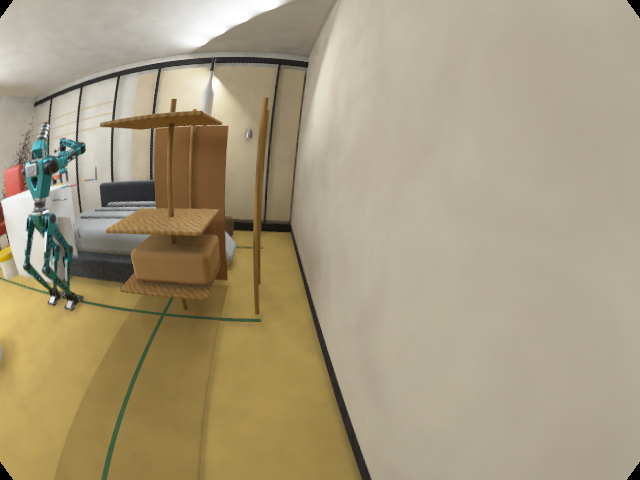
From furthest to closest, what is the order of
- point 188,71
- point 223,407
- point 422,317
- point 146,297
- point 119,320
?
point 188,71
point 146,297
point 119,320
point 223,407
point 422,317

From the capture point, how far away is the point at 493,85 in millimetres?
263

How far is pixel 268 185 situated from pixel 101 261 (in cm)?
224.3

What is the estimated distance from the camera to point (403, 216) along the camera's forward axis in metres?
0.59

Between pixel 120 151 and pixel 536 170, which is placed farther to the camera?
pixel 120 151

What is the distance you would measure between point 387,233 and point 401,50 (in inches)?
22.91

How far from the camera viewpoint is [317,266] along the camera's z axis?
1.57 meters

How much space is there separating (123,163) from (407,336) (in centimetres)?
391.3

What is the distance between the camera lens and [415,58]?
1.532 feet

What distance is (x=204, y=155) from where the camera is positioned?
1547 millimetres

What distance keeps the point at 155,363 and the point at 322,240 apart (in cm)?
129.3

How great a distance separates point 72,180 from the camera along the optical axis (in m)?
2.25

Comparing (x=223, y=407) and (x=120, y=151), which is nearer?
(x=223, y=407)

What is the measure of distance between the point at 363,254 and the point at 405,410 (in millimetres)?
540

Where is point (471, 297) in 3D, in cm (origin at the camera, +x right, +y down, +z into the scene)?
(26.8, 10.2, 34.7)

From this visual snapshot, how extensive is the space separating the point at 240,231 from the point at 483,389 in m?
3.27

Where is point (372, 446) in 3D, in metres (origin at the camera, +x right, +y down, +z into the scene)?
(0.189, 0.744, 0.599)

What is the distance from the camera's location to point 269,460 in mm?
671

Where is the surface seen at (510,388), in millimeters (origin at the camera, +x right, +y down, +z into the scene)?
(293, 228, 223)

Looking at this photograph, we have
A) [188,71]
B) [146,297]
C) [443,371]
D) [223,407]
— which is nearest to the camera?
[443,371]

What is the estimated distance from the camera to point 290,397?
102.2cm

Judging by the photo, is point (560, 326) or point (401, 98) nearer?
point (560, 326)

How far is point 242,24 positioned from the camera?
5.237 feet
